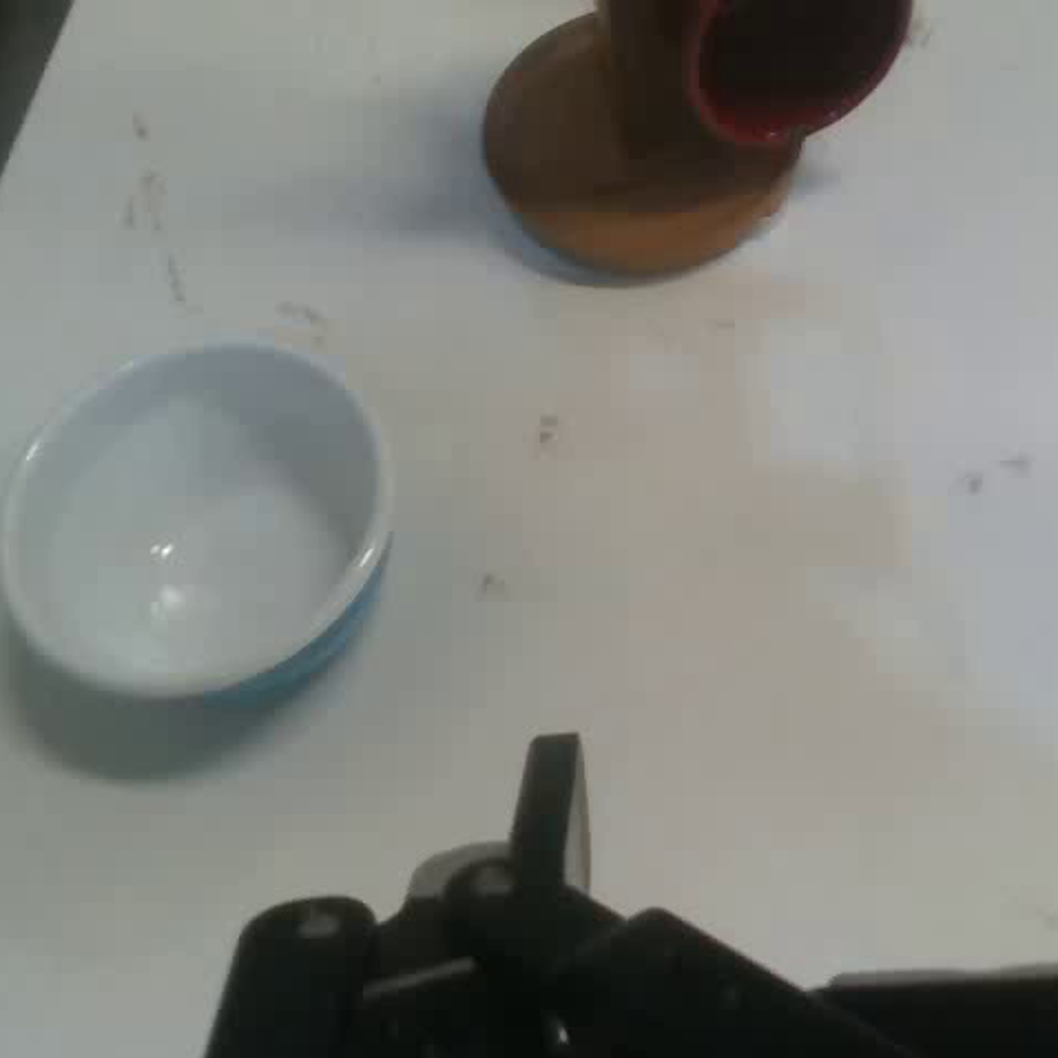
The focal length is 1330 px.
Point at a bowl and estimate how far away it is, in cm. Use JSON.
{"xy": [198, 521], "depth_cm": 54.5}
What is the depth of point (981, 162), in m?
0.610
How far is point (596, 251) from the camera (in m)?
0.595
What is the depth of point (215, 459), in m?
0.546
